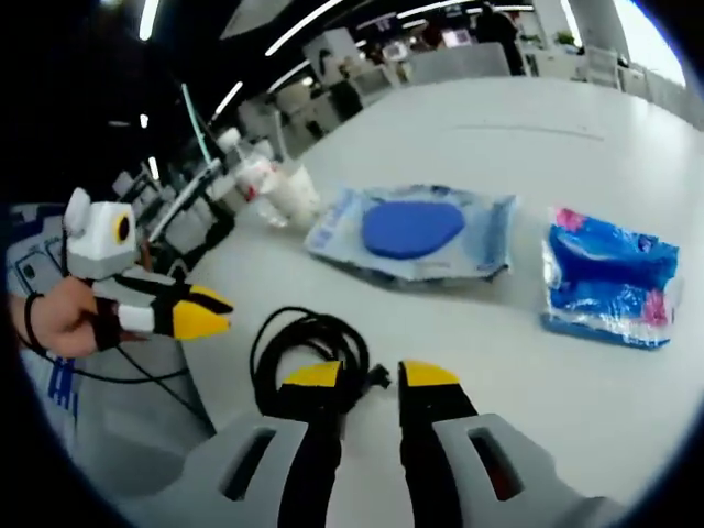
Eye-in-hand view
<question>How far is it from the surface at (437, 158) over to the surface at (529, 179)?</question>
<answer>140 mm.</answer>
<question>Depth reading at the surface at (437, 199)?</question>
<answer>226 mm.</answer>
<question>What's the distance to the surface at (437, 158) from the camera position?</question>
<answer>300 mm.</answer>
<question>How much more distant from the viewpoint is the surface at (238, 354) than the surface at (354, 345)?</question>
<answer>44 mm.</answer>
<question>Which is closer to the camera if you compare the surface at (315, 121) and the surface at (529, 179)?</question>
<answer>The surface at (529, 179).</answer>
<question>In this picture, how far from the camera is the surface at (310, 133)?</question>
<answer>3873 mm.</answer>
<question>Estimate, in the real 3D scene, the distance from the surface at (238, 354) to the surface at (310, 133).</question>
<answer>4487 mm.</answer>
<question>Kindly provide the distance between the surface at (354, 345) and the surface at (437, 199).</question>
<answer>162 mm.</answer>
